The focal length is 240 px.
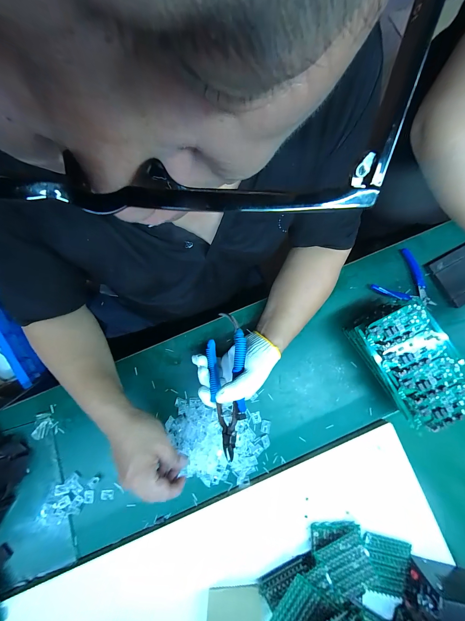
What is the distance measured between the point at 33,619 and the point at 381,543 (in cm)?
60.1

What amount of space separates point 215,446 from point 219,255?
1.093ft

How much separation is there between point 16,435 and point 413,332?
707mm

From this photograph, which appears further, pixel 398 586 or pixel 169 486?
pixel 398 586

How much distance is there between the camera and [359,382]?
45.6cm

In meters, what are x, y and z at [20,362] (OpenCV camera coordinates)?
(-0.464, 0.114, 0.518)

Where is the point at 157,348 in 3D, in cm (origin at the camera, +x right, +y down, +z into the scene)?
(-14.7, 7.5, 46.4)

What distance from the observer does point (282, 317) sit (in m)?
0.406

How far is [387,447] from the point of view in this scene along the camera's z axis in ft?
1.393

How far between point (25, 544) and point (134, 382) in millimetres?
324

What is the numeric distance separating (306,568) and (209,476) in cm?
21.5

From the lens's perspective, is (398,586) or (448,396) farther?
(398,586)

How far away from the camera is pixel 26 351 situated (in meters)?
0.548

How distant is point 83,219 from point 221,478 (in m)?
0.459

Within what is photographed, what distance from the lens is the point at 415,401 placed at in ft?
1.206

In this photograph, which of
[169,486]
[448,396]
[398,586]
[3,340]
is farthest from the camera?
[3,340]

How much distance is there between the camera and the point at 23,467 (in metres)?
0.424

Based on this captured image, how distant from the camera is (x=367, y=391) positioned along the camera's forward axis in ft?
1.489

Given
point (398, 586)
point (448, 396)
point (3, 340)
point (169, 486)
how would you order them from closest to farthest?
point (169, 486) < point (448, 396) < point (398, 586) < point (3, 340)

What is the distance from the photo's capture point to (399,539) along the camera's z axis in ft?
1.341

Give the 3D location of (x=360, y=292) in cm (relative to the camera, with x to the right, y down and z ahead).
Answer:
(25.6, -3.5, 47.2)

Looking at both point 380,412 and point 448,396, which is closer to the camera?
point 448,396

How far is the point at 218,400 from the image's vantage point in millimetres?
336
